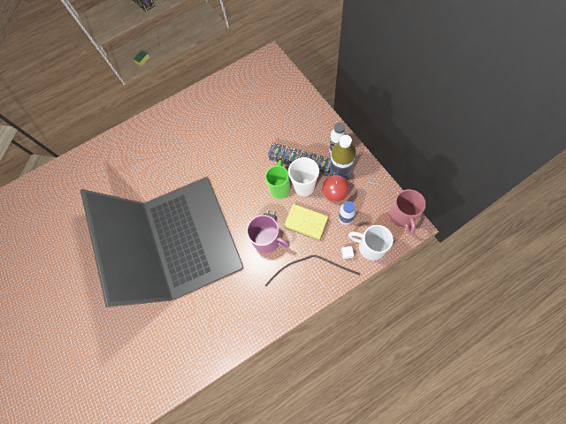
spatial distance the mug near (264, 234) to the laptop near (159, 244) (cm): 31.4
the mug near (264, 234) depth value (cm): 98.1
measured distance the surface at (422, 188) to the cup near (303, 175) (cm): 77.1
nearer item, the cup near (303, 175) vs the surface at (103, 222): surface at (103, 222)
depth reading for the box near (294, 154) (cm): 102.9
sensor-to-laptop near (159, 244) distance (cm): 98.9
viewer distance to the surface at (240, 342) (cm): 88.4
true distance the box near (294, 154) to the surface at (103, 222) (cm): 56.7
